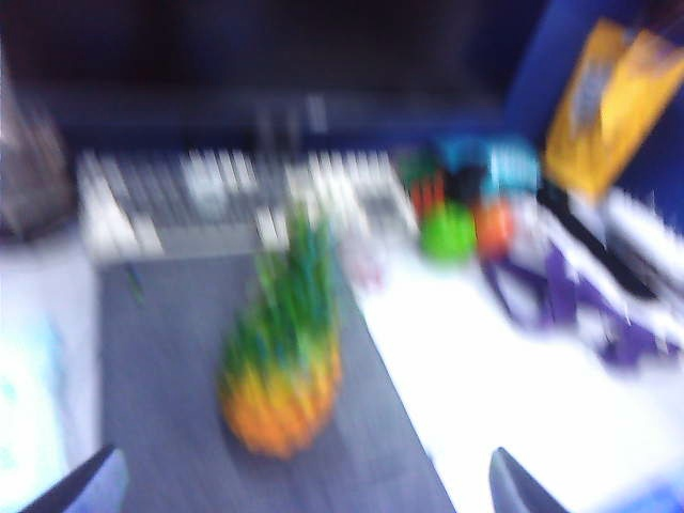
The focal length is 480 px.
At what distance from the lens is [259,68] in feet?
1.735

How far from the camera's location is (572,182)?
0.888 meters

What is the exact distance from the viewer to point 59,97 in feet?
1.513

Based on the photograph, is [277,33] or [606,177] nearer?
[277,33]

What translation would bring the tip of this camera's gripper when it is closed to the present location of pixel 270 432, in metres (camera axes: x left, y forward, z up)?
(0.057, 0.306, -0.106)

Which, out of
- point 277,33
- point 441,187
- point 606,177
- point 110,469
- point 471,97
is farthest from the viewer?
point 606,177

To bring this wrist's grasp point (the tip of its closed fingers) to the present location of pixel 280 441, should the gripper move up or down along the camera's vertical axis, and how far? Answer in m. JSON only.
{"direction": "down", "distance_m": 0.118}

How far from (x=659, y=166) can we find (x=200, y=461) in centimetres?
79.7

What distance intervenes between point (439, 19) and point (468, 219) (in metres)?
0.266

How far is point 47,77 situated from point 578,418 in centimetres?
65.5

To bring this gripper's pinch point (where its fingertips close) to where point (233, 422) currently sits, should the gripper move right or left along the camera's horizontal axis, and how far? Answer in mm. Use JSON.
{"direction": "left", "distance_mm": 90}

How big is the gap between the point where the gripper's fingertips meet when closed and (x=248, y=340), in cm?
29.1

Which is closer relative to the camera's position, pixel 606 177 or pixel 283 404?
pixel 283 404

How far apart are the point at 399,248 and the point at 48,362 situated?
1.518ft

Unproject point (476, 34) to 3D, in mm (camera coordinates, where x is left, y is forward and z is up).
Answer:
(-160, 624, 286)

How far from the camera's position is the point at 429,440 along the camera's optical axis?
497 mm

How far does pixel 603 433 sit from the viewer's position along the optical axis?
1.820 feet

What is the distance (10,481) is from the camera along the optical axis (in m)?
0.337

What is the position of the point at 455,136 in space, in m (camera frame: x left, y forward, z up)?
(-0.196, 0.910, 0.228)

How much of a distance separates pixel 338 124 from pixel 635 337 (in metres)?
0.518

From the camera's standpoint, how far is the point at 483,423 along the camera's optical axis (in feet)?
1.732

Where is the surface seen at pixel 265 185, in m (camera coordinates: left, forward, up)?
(0.119, 0.674, 0.101)

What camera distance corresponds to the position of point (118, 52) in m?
0.458

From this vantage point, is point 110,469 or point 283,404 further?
point 283,404

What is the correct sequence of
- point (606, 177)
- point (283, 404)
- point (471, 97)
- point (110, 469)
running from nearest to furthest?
1. point (110, 469)
2. point (283, 404)
3. point (471, 97)
4. point (606, 177)

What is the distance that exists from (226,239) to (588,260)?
0.518m

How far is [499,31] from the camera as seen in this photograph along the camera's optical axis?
63.7 cm
